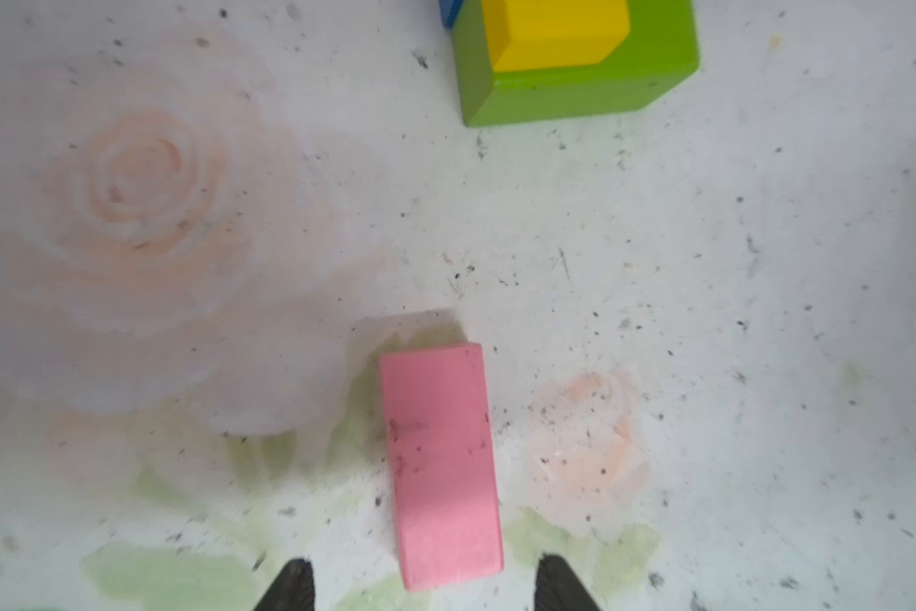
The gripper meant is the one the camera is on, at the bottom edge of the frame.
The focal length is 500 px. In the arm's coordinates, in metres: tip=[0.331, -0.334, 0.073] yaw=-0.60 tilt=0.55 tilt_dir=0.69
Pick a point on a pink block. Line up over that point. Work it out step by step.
Pink block: at (432, 382)
Spot straight below the gripper: (397, 517)
Gap right in the image: about 0.010 m
Gap up in the image: about 0.033 m
Image right, in the arm's axes = (cos(yaw), sin(yaw)) = (cos(-0.60), sin(-0.60)) = (0.825, -0.565)
Image up, in the arm's axes = (-sin(yaw), cos(yaw)) = (0.565, 0.825)
Move = gap right * image right + gap up * image up = 0.010 * (0.825, -0.565) + 0.033 * (0.565, 0.825) = (0.027, 0.022) m
Goal = tip + move = (0.331, -0.334) + (0.027, 0.022) = (0.358, -0.312) m
Distance to move = sqrt(0.027^2 + 0.022^2) = 0.035 m
Already lined up (within 0.02 m)? 0.035 >= 0.02, so no
